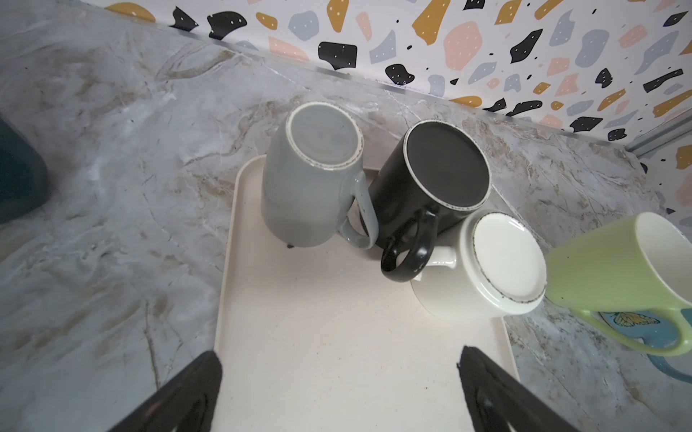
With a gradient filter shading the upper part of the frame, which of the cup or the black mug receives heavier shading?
the black mug

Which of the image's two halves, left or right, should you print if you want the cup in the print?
right

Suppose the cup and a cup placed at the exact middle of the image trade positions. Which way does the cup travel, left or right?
left

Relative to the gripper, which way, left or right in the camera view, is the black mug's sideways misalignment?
right

